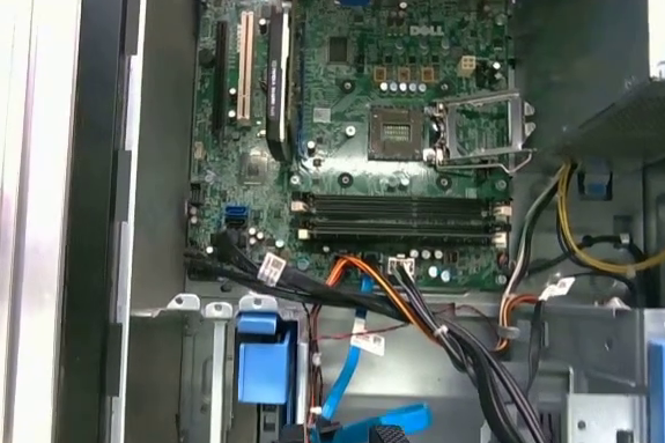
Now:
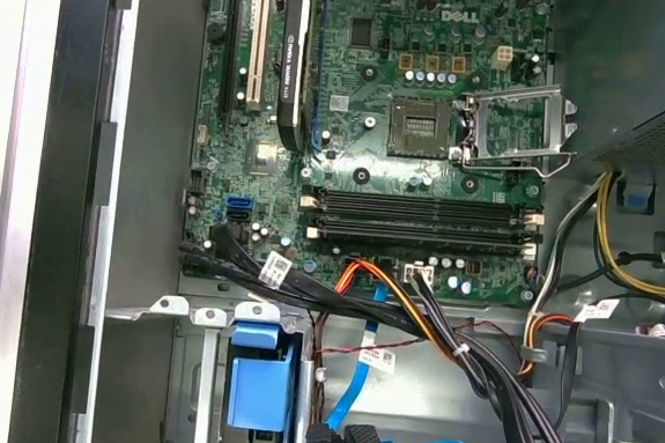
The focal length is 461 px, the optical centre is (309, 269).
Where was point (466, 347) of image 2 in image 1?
[445, 328]
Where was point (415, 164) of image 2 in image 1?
[393, 167]
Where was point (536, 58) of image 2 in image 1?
[496, 65]
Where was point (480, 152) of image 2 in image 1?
[451, 152]
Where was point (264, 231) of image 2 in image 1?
[260, 235]
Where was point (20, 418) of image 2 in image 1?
[65, 402]
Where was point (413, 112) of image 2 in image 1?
[389, 120]
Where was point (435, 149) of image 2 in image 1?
[411, 152]
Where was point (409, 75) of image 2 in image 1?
[384, 86]
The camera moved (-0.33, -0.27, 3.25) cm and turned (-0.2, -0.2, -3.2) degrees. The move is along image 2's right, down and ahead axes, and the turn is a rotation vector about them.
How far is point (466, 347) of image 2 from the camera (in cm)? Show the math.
Same point in image 1: (445, 328)
Lens distortion: small
With the camera's turn undone = (445, 328) rotated by (0.2, 0.2, 3.2) degrees = (443, 334)
Parallax in x = 443 − 466 = -23 px
Pixels from centre = 443 − 309 = 134 px
Depth = (focal length × move right − pixels from centre × move ahead) ÷ parallax = (461 × (-0.33) − 134 × 3.25) ÷ (-23) = (-152.13 − 435.5) ÷ (-23) = -587.63 ÷ (-23) = 25.5 cm
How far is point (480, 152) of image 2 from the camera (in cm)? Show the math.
Same point in image 1: (451, 152)
Lens distortion: small
With the camera's turn undone = (451, 152) rotated by (0.2, 0.2, 3.2) degrees = (459, 158)
Parallax in x = 459 − 480 = -21 px
Pixels from centre = 459 − 309 = 150 px
Depth = (focal length × move right − pixels from centre × move ahead) ÷ parallax = (461 × (-0.33) − 150 × 3.25) ÷ (-21) = (-152.13 − 487.5) ÷ (-21) = -639.63 ÷ (-21) = 30.5 cm
